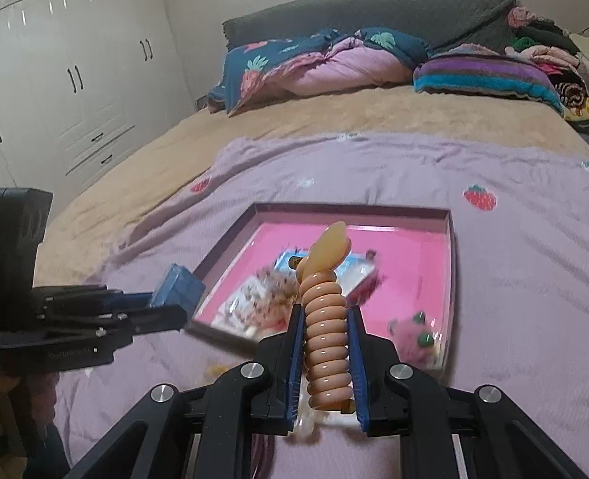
**For my depth test, please say which of pixel x=301, y=9 and pixel x=365, y=171 is the farther object.**
pixel x=301, y=9

**ok so pixel x=550, y=364 and pixel x=478, y=206, which one is further away from the camera in this shot**
pixel x=478, y=206

**What is the Euclidean distance between pixel x=301, y=9 and pixel x=478, y=206? Answer in cm. Just the number.**
204.4

**From the camera's viewpoint, is pixel x=360, y=375 closer in than pixel x=568, y=343?**
Yep.

**How long would a straight line from pixel x=568, y=343 to pixel x=365, y=171 be? Answer in cm. Just the number.**
43.9

**Give me the depth of pixel x=330, y=81. Answer in cm. Just the number.**
114.7

**Not the pixel distance, the real one: how far is pixel x=360, y=375 from pixel x=550, y=364? Answer in cm. Just the number.**
25.1

